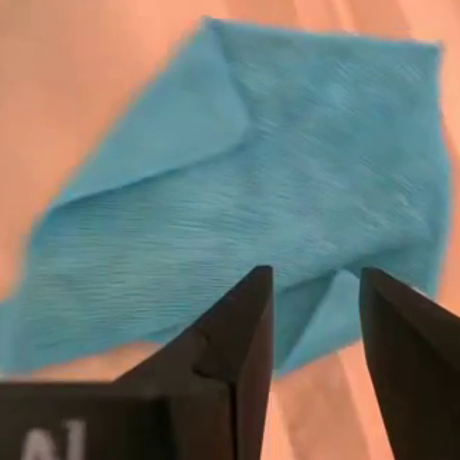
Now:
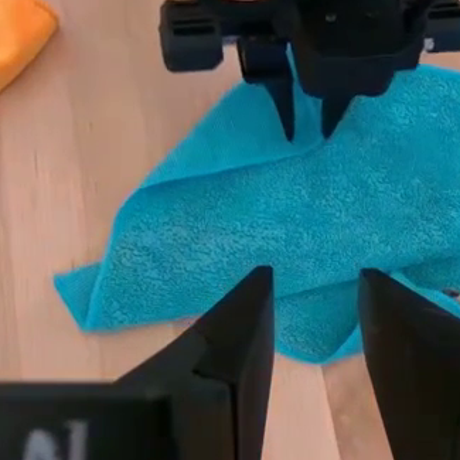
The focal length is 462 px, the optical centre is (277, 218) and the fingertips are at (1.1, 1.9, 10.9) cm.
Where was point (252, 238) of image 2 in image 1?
[182, 250]
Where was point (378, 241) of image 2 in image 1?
[322, 238]
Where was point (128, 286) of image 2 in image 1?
[44, 321]
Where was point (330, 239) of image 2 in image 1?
[269, 242]
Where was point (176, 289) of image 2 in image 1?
[98, 318]
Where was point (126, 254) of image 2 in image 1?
[40, 286]
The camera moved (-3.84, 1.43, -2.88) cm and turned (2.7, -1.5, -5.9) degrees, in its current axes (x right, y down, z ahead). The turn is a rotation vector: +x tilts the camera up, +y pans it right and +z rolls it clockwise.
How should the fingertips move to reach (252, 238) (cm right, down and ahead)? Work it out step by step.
Same point in image 1: (182, 250)
Lens distortion: small
Corrected for the turn = (182, 250) rotated by (-2.7, 1.5, 5.9) degrees = (190, 262)
Parallax in x = 190 − 252 = -62 px
Pixels from centre = 190 − 277 = -87 px
Depth = (focal length × move right − pixels from centre × move ahead) ÷ parallax = (462 × (-3.84) − (-87) × (-2.88)) ÷ (-62) = (-1774.08 − 250.56) ÷ (-62) = -2024.64 ÷ (-62) = 32.7 cm
Right of the camera = (x − centre x) × depth ÷ focal length = (252 − 277) × 32.7 ÷ 462 = -1.8 cm
Down from the camera = (y − centre y) × depth ÷ focal length = (238 − 218) × 32.7 ÷ 462 = 1.4 cm
Offset = (right, down, depth) − fingertips = (-1.8, 1.4, 32.7) − (1.1, 1.9, 10.9) = (-2.9, -0.5, 21.8) cm
Would the fingertips close on that exact spot? no
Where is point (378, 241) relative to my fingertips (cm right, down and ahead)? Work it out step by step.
Same point in image 1: (322, 238)
Lens distortion: small
Corrected for the turn = (322, 238) rotated by (-2.7, 1.5, 5.9) degrees = (331, 265)
Parallax in x = 331 − 378 = -47 px
Pixels from centre = 331 − 277 = 54 px
Depth = (focal length × move right − pixels from centre × move ahead) ÷ parallax = (462 × (-3.84) − 54 × (-2.88)) ÷ (-47) = (-1774.08 − (-155.52)) ÷ (-47) = -1618.56 ÷ (-47) = 34.4 cm
Right of the camera = (x − centre x) × depth ÷ focal length = (378 − 277) × 34.4 ÷ 462 = 7.5 cm
Down from the camera = (y − centre y) × depth ÷ focal length = (241 − 218) × 34.4 ÷ 462 = 1.7 cm
Offset = (right, down, depth) − fingertips = (7.5, 1.7, 34.4) − (1.1, 1.9, 10.9) = (6.4, -0.2, 23.5) cm
Would the fingertips close on that exact spot? no
